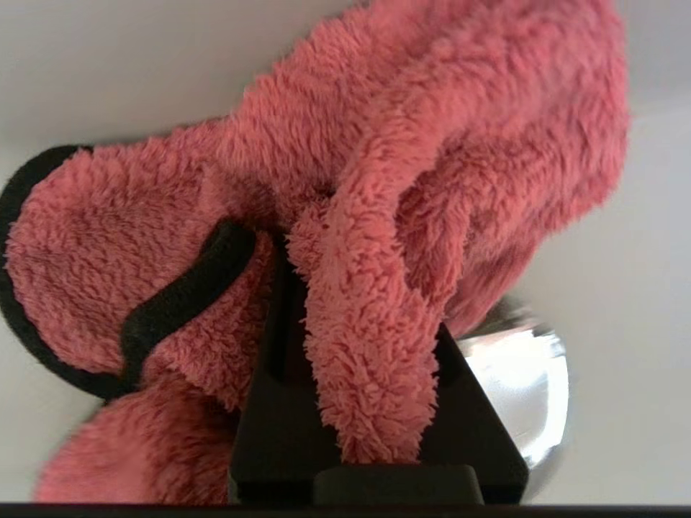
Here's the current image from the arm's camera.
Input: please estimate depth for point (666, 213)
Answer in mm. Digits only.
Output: 139
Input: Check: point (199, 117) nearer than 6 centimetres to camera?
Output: no
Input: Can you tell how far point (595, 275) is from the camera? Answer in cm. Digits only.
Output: 14.1
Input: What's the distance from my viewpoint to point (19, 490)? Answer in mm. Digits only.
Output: 129
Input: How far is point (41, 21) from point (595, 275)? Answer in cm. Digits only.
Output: 16.4
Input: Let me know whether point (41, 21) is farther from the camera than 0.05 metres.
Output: yes
